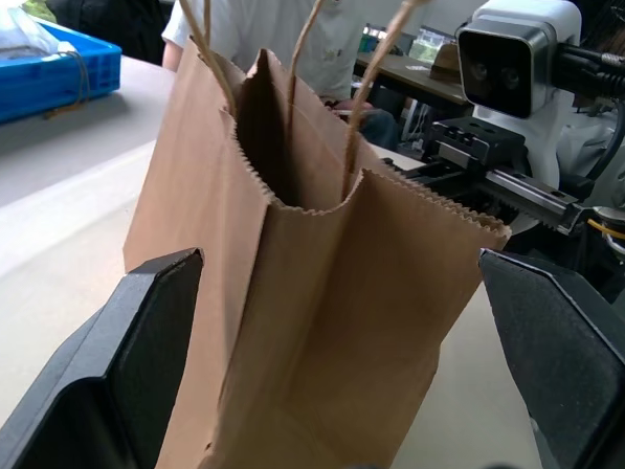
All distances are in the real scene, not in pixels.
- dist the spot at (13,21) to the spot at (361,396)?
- 495mm.
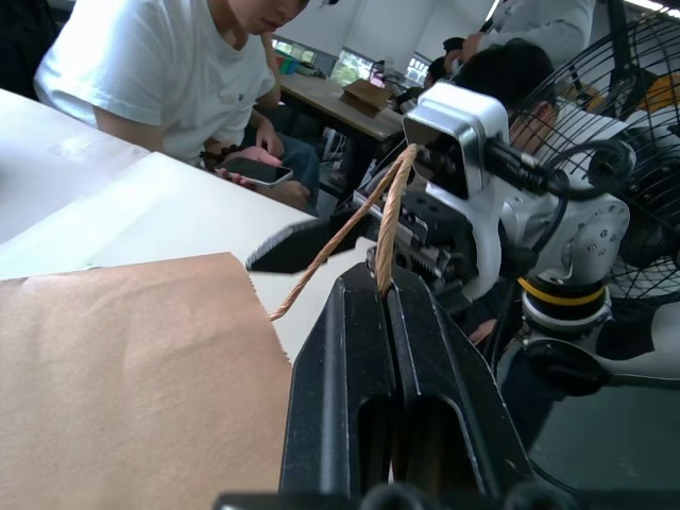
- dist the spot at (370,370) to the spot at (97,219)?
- 437mm.
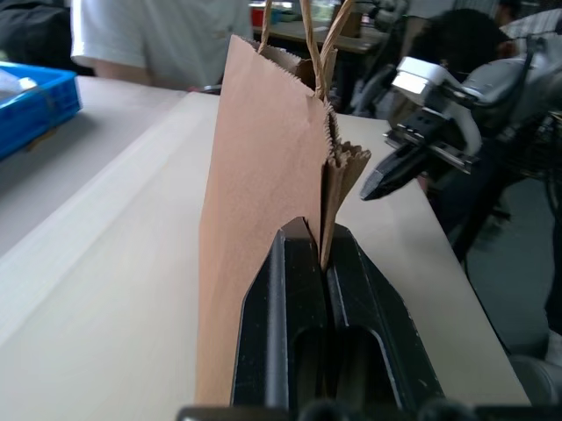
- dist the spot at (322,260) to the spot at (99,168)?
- 388mm.
